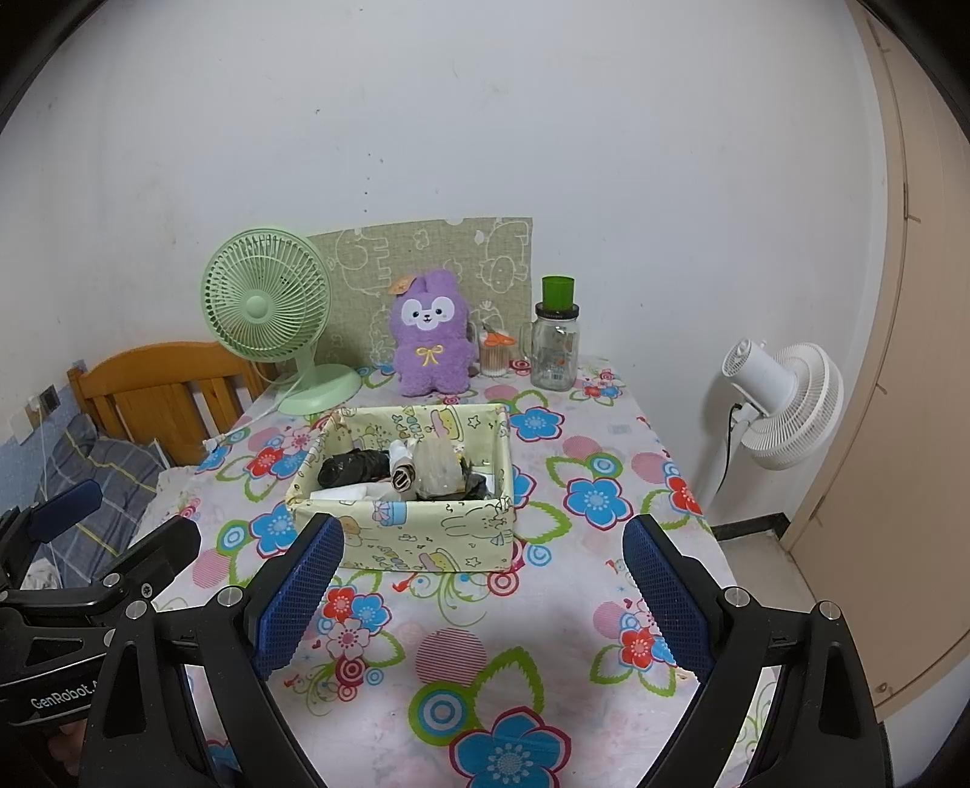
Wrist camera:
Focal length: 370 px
> the purple plush bunny, width
(Unit: cm)
Maybe 12.2cm.
> How far away from the viewer does the green desk fan at [264, 283] sit (cm)?
Close to 43.6cm.
